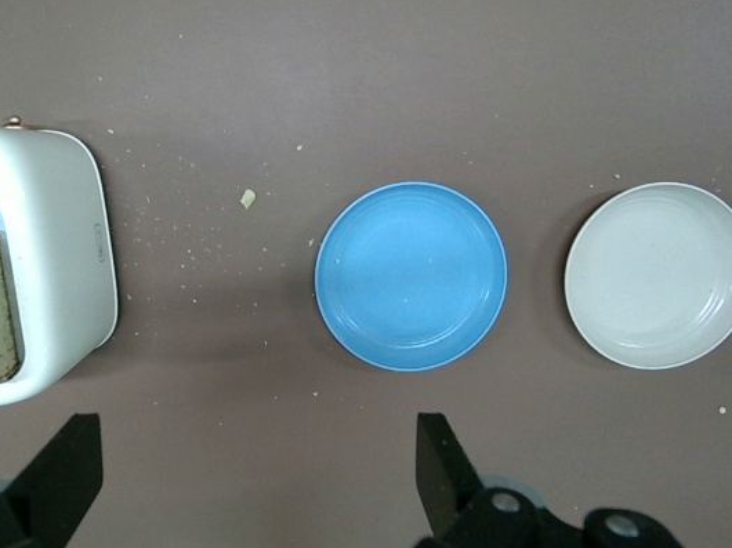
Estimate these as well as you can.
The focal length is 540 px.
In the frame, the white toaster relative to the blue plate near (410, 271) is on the left.
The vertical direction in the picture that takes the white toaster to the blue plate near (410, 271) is down.
